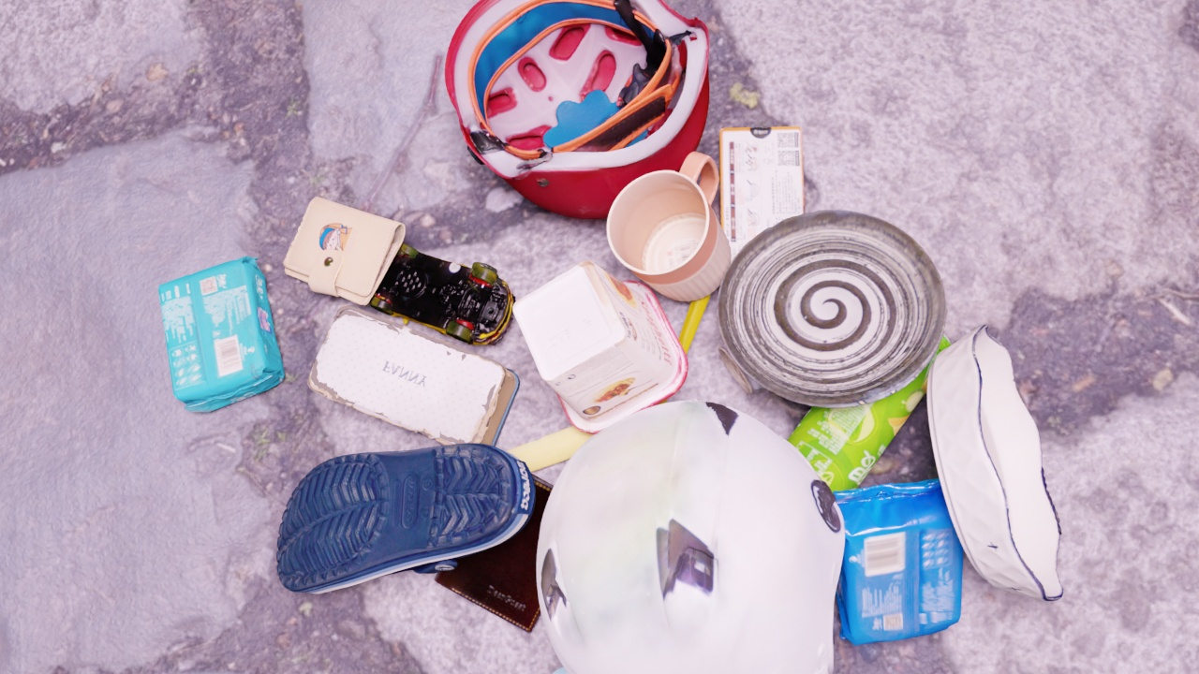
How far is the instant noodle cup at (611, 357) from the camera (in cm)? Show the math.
Edges: (571, 267), (644, 408)
True size ≈ 13.1 cm
Apparent size = √((644 - 571)² + (408 - 267)²) = 159 px
Focal length ≈ 860 px
Distance = focal length · true size / apparent size = 860 · 13.1 / 159 = 70.9 cm
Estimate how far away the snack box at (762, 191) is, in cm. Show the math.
Edges: (730, 127), (733, 256)
True size ≈ 11.8 cm
Apparent size = √((733 - 730)² + (256 - 127)²) = 129 px
Distance = focal length · true size / apparent size = 860 · 11.8 / 129 = 78.7 cm
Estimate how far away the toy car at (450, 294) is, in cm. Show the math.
Edges: (386, 271), (511, 316)
True size ≈ 12.1 cm
Apparent size = √((511 - 386)² + (316 - 271)²) = 133 px
Distance = focal length · true size / apparent size = 860 · 12.1 / 133 = 78.2 cm
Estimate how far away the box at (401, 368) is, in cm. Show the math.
Edges: (322, 342), (505, 419)
True size ≈ 17.6 cm
Apparent size = √((505 - 322)² + (419 - 342)²) = 199 px
Distance = focal length · true size / apparent size = 860 · 17.6 / 199 = 76.1 cm
